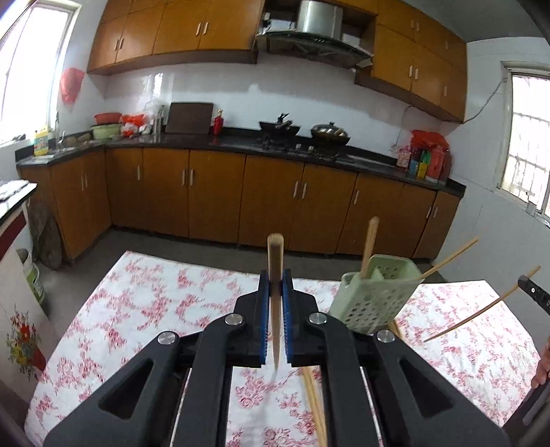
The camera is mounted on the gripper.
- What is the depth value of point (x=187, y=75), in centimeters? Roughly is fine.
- around 153 centimeters
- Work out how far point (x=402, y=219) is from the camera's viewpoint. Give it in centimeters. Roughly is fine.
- around 156 centimeters
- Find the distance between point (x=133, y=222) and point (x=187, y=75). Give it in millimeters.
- around 1379 millimeters
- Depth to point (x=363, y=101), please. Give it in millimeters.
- around 1670 millimeters
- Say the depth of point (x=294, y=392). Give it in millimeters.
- around 243 millimeters
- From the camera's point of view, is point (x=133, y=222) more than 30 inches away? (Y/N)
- Y
